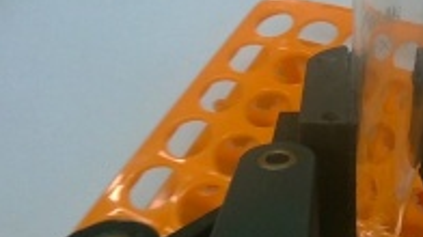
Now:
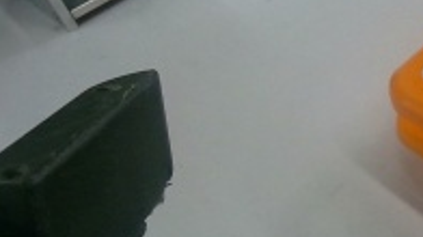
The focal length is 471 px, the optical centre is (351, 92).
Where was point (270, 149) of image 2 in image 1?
out of view
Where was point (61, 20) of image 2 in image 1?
out of view
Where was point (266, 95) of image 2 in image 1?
out of view
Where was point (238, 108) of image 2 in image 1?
out of view
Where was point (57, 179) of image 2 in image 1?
on the gripper
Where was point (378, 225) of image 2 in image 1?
out of view
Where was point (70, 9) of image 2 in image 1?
out of view
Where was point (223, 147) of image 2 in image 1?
out of view
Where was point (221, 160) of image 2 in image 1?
out of view
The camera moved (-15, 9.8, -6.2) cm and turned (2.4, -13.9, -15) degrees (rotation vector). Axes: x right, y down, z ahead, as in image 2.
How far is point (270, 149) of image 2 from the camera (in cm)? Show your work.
Match in image 1: out of view, so can't triangulate
Estimated depth ≈ 23.2 cm
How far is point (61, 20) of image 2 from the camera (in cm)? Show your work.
Match in image 1: out of view, so can't triangulate
Estimated depth ≈ 31.4 cm
